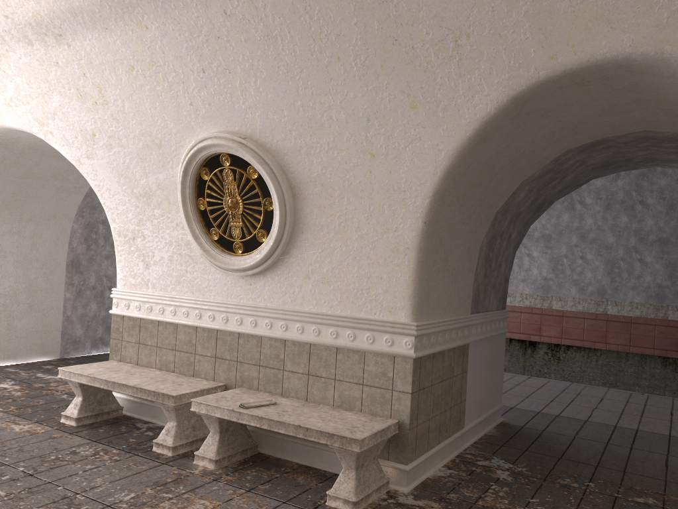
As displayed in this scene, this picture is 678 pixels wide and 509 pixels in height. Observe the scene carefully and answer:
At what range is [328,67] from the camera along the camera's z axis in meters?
4.04

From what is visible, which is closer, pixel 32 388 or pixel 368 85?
pixel 368 85

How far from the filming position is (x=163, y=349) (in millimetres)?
5593

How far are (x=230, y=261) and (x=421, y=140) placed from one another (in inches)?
80.1

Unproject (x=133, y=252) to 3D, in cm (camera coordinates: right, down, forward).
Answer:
(-204, -2, 582)

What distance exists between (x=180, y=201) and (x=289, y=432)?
2.31 m

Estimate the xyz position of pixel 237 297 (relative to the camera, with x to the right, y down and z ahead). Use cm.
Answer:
(-89, 38, 517)

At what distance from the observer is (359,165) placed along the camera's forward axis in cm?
432

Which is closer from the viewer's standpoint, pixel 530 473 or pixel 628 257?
pixel 530 473

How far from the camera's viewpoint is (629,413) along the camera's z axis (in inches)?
284

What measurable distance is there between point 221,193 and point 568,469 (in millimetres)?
3784

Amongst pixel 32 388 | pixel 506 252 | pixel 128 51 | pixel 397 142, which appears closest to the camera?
pixel 397 142

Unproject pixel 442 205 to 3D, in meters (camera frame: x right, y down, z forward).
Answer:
(0.75, -0.36, 4.27)

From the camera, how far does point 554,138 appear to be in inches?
182

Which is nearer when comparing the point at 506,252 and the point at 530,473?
the point at 530,473

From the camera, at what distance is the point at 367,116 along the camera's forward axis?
4111 mm

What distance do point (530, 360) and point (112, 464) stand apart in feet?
30.5

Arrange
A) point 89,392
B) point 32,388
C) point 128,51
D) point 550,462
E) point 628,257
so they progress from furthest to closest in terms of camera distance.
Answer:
point 628,257
point 32,388
point 89,392
point 550,462
point 128,51

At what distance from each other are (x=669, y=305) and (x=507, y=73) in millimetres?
8856

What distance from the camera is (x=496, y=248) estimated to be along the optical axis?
5.87 m

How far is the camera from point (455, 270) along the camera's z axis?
4956 mm

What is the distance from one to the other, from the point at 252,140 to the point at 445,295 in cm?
201

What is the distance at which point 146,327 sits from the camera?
5725 millimetres
